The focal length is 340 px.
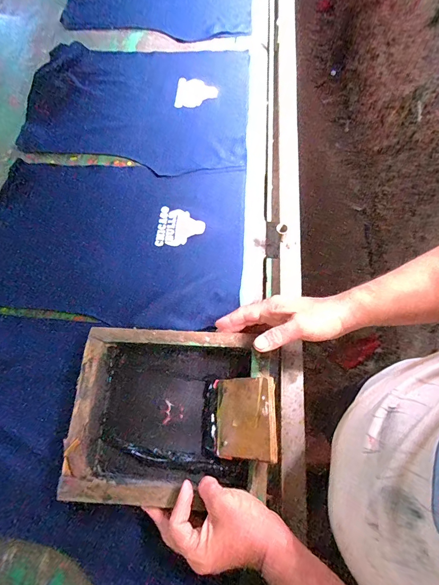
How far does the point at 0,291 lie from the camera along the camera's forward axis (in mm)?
607

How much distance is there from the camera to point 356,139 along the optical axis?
165.8 centimetres

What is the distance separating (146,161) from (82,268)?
0.824ft

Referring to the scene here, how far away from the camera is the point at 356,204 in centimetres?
159.2

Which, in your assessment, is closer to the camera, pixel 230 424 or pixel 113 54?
pixel 230 424

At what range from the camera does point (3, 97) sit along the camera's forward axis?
30.50 inches

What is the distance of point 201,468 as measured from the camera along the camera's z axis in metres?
0.480

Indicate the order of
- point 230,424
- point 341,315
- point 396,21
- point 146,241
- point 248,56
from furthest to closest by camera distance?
point 396,21
point 248,56
point 146,241
point 230,424
point 341,315

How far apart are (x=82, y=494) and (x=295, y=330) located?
0.339 m

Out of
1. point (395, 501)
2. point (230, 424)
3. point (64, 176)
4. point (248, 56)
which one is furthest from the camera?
point (248, 56)

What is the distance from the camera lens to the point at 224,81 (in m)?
0.766

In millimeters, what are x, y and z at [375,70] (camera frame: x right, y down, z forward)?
(670, -952, 1476)

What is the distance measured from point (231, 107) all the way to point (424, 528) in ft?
2.478

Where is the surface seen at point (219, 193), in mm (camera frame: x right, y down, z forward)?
(0, -187, 649)

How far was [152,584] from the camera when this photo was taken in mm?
444

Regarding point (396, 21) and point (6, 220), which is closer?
point (6, 220)

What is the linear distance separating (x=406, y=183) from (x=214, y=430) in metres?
1.130

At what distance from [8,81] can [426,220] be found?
119.0cm

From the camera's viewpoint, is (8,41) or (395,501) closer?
(395,501)

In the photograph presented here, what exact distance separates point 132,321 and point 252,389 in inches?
9.17

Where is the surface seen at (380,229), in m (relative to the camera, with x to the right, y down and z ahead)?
(0.637, -0.251, 1.363)

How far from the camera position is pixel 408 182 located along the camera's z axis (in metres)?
1.188

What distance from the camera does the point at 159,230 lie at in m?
0.629
